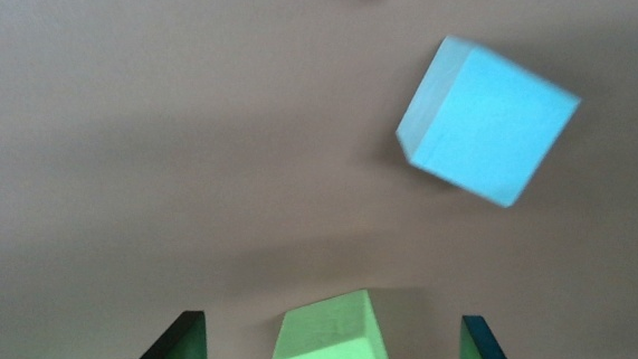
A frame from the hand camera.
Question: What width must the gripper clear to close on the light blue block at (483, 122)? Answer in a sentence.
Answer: The span of the light blue block at (483, 122) from edge to edge is 7.4 cm.

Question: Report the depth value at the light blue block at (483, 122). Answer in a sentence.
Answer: The light blue block at (483, 122) sits 19.9 cm from the camera.

